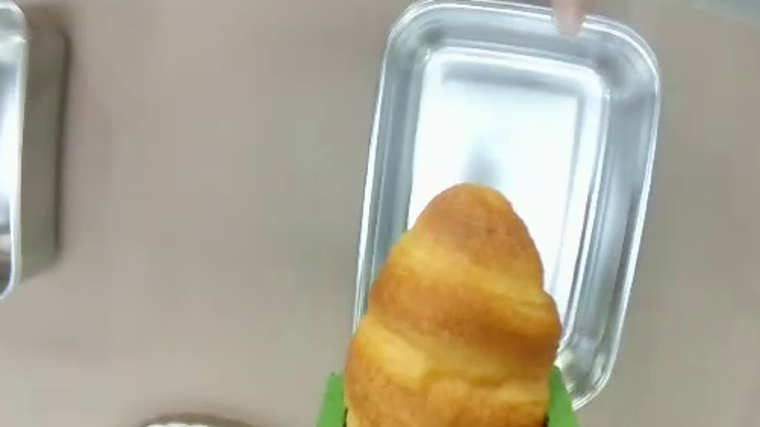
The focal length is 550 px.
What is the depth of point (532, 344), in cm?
12.2
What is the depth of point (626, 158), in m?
0.256
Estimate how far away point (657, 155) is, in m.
0.286
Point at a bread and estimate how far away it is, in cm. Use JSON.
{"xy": [454, 341], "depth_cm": 12.0}
